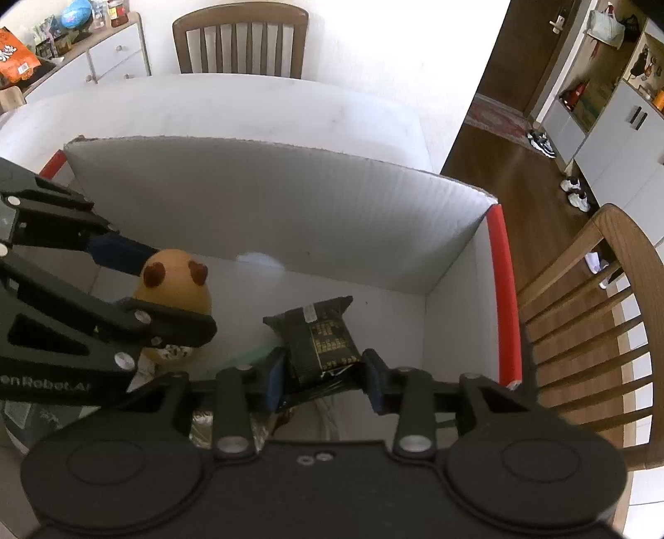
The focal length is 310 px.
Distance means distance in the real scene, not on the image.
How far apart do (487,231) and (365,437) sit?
0.466 ft

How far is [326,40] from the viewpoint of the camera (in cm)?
79.8

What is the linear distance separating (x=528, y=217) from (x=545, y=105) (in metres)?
1.412

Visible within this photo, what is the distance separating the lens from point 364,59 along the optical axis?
84.6 cm

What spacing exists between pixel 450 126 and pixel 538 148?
148.2 centimetres

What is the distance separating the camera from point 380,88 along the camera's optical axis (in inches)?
36.90

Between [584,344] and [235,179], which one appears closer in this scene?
[235,179]

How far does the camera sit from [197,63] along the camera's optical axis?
2.700 feet

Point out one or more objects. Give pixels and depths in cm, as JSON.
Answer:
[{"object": "white cardboard box", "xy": [291, 216], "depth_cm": 18.2}, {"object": "dark packet", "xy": [322, 340], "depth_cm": 13.9}]

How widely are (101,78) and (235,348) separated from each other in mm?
1158

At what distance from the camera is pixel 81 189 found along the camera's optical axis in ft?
0.551

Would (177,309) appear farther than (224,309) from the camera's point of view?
No

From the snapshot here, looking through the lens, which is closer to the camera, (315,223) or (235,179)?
(235,179)

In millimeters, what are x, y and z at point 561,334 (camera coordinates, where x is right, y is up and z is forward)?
(481, -102, 486)

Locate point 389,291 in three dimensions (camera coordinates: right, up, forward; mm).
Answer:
(49, -5, 229)

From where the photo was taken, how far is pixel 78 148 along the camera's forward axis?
14.0cm

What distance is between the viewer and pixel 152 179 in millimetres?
165

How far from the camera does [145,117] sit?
33.1 centimetres
